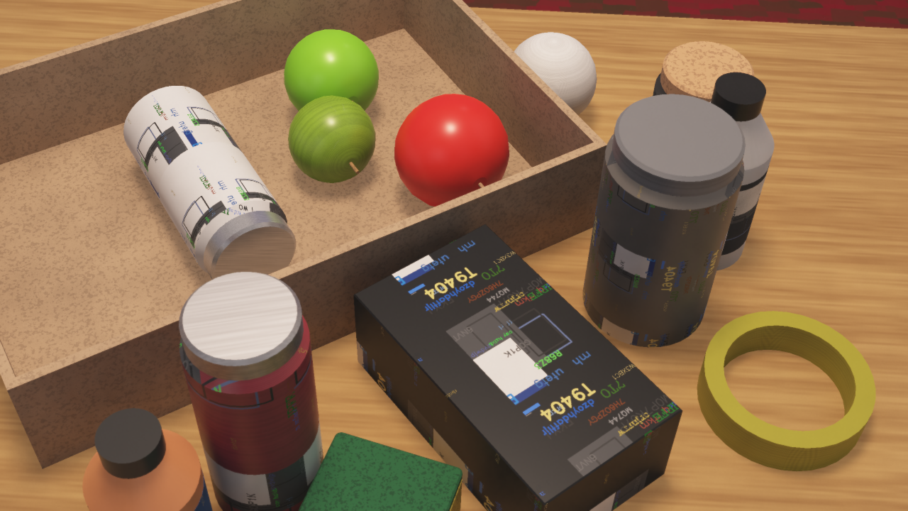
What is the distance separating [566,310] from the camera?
0.648 m

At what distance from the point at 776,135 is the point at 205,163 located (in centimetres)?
41.6

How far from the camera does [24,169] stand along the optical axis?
803mm

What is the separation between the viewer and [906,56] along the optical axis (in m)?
0.917

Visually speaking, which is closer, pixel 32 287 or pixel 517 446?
pixel 517 446

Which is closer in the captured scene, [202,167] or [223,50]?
[202,167]

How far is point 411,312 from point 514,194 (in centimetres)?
11.3

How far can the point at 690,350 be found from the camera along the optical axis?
712mm

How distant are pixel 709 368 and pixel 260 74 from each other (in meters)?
0.413

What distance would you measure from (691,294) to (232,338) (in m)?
0.286

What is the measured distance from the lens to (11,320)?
71.2 cm

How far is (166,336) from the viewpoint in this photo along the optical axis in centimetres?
62.7

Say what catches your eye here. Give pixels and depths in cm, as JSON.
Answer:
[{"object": "box", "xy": [512, 381], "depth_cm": 61.4}]

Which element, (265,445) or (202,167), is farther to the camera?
(202,167)

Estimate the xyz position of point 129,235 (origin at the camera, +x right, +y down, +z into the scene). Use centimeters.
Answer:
(-21.5, -1.3, 76.3)

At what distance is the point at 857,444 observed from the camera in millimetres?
668

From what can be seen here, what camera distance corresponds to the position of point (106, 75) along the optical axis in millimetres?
804

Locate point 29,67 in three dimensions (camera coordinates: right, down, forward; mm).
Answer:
(-283, -125, 768)
